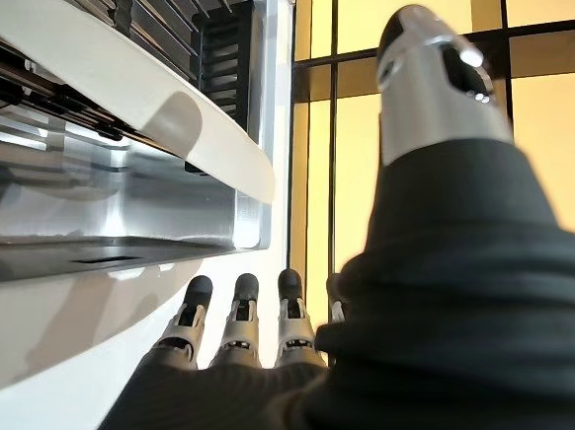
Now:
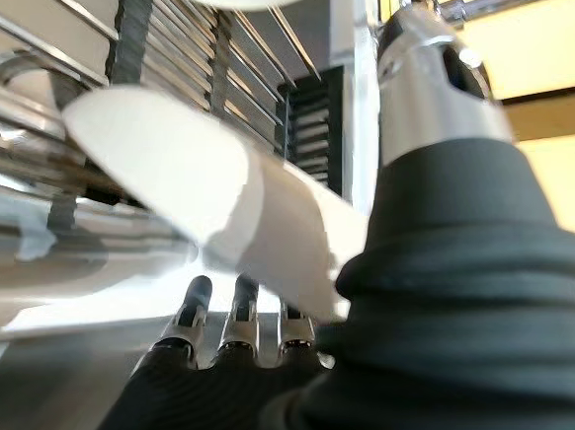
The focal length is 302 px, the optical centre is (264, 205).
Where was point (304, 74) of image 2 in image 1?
[217, 6]
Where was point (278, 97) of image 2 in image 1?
[192, 27]
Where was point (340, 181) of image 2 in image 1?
[248, 112]
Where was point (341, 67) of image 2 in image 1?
[250, 2]
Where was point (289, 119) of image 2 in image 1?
[204, 51]
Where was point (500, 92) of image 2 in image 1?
hidden
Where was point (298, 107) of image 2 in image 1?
[213, 40]
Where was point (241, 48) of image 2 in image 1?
out of view
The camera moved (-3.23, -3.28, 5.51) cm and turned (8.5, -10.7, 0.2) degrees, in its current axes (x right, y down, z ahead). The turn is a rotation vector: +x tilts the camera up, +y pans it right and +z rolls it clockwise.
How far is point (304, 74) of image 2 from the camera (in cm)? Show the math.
Match in image 1: (217, 6)
Lens distortion: small
Without the rotation = (217, 6) rotated by (-8.5, 10.7, -0.2) degrees = (275, 67)
Shift in x = 275 − 304 = -29 px
Pixels from centre = 275 − 264 = 11 px
Depth = (focal length × move right − pixels from centre × move ahead) / shift = (302 × (-3.23) − 11 × 5.51) / (-29) = (-975.46 − 60.61) / (-29) = -1036.07 / (-29) = 35.7 cm
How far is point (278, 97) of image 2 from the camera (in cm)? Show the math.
Match in image 1: (192, 27)
Lens distortion: small
Without the rotation = (192, 27) rotated by (-8.5, 10.7, -0.2) degrees = (252, 87)
Shift in x = 252 − 278 = -26 px
Pixels from centre = 252 − 264 = -12 px
Depth = (focal length × move right − pixels from centre × move ahead) / shift = (302 × (-3.23) − (-12) × 5.51) / (-26) = (-975.46 − (-66.12)) / (-26) = -909.34 / (-26) = 35.0 cm
